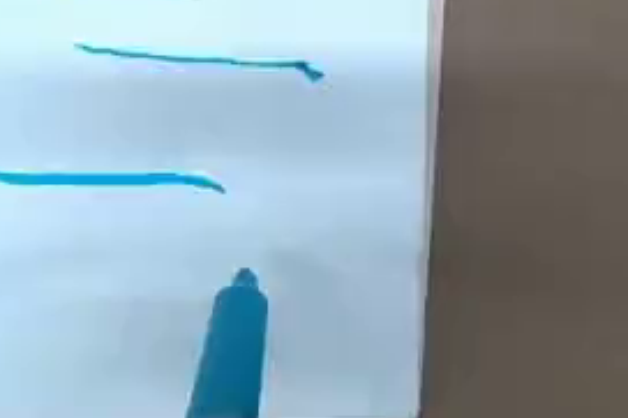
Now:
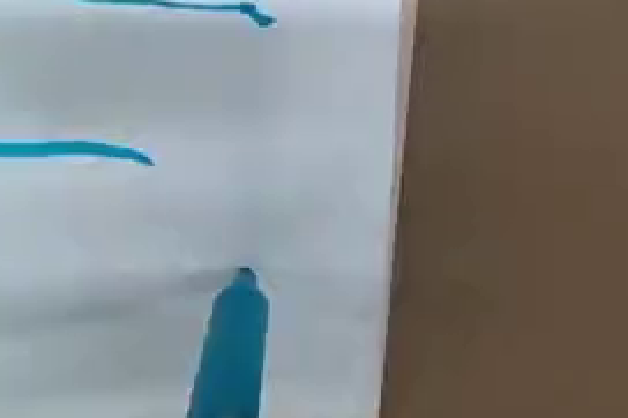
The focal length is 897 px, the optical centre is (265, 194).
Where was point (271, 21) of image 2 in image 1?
[320, 76]
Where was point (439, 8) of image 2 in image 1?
[460, 62]
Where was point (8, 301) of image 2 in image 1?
[108, 303]
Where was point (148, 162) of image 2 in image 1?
[221, 190]
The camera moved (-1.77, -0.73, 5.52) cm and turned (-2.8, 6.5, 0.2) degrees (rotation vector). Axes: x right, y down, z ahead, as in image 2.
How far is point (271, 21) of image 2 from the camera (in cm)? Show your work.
Same point in image 1: (320, 76)
Lens distortion: small
Without the rotation = (320, 76) rotated by (2.8, -6.5, -0.2) degrees = (218, 31)
Parallax in x = 218 - 271 = -53 px
Pixels from centre = 218 - 265 = -47 px
Depth = (focal length * move right - pixels from centre * move ahead) / parallax = (897 * (-1.77) - (-47) * 5.52) / (-53) = (-1587.69 - (-259.44)) / (-53) = -1328.25 / (-53) = 25.1 cm
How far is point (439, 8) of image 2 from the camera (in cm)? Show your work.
Same point in image 1: (460, 62)
Lens distortion: small
Without the rotation = (460, 62) rotated by (2.8, -6.5, -0.2) degrees = (356, 19)
Parallax in x = 356 - 439 = -83 px
Pixels from centre = 356 - 265 = 91 px
Depth = (focal length * move right - pixels from centre * move ahead) / parallax = (897 * (-1.77) - 91 * 5.52) / (-83) = (-1587.69 - 502.32) / (-83) = -2090.01 / (-83) = 25.2 cm
